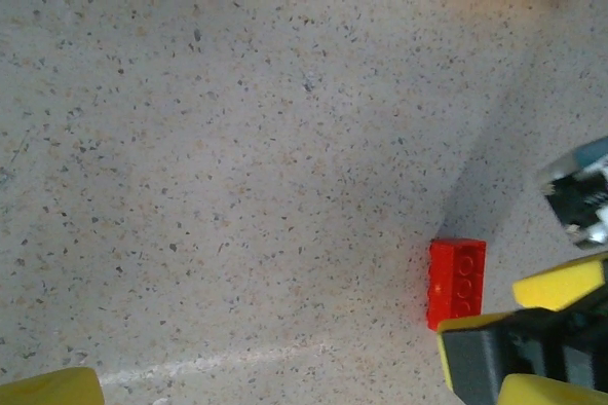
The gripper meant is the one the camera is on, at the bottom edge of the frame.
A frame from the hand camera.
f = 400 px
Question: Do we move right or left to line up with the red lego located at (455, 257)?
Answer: That's right.

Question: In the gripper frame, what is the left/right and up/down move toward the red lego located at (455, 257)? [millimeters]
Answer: Shift 103 millimeters to the right and 54 millimeters down.

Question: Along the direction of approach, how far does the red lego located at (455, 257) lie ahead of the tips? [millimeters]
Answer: Something like 166 millimeters.

